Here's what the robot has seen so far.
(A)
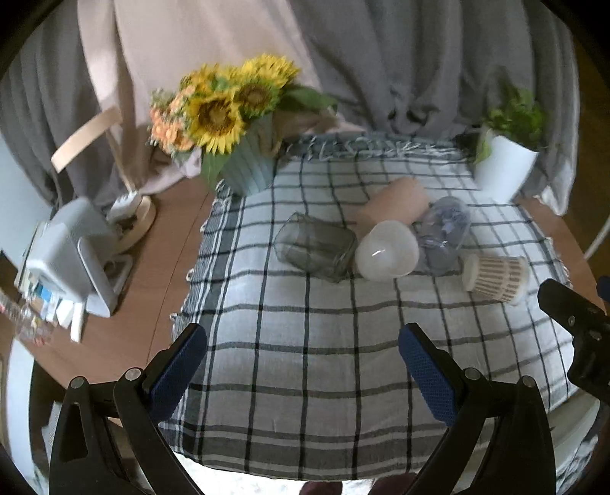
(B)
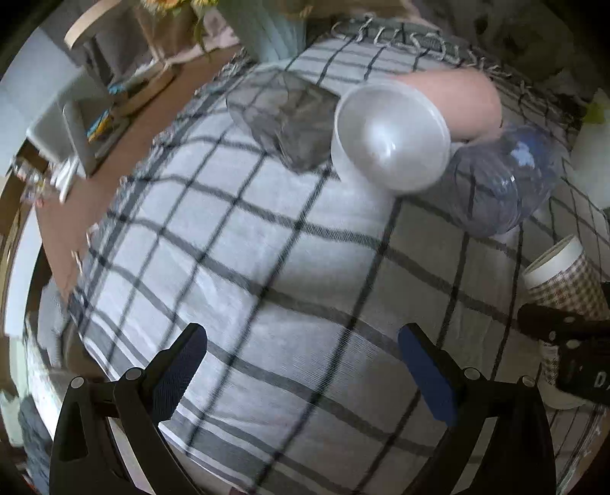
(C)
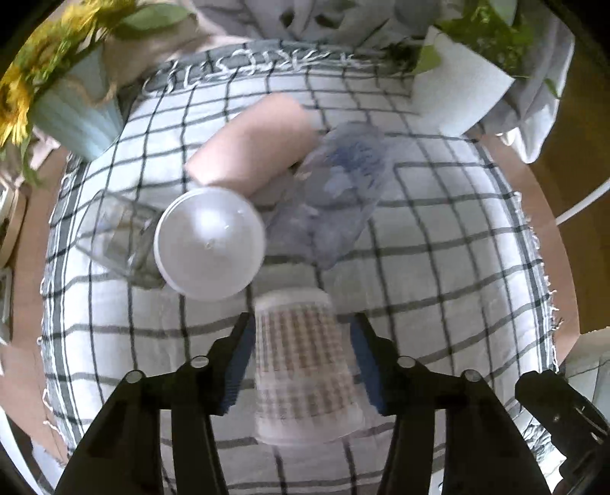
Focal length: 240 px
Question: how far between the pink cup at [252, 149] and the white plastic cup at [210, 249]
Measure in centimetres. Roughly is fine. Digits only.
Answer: 9

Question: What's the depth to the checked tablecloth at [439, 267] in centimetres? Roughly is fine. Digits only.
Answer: 20

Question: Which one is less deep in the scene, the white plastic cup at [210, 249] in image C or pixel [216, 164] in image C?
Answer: white plastic cup at [210, 249] in image C

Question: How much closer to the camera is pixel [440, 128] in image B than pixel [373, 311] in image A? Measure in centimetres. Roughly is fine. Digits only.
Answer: 18

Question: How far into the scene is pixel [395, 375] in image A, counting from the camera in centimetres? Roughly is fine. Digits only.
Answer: 22

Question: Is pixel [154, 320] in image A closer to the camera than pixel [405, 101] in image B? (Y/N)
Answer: N

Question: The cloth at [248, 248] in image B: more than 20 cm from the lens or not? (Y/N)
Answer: N

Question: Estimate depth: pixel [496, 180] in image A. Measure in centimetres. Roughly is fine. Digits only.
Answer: 34

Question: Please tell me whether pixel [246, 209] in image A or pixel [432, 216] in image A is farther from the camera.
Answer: pixel [246, 209] in image A

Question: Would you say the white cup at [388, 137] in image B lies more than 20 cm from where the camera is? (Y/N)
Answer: N

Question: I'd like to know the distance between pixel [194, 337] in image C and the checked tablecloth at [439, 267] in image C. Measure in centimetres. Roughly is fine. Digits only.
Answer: 23

